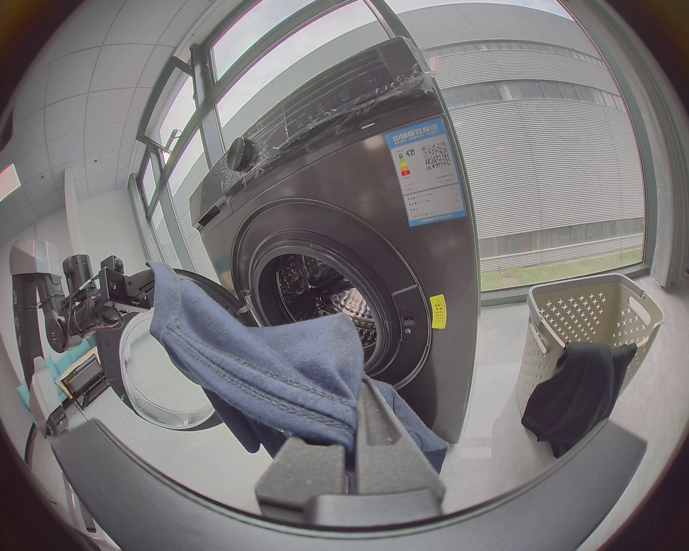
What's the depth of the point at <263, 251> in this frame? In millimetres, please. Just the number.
341
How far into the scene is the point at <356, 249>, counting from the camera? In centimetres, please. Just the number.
26.2
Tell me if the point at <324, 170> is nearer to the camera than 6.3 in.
No
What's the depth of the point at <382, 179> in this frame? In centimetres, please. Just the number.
20.0
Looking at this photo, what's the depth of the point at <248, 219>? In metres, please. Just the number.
0.320
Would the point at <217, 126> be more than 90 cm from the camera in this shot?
Yes
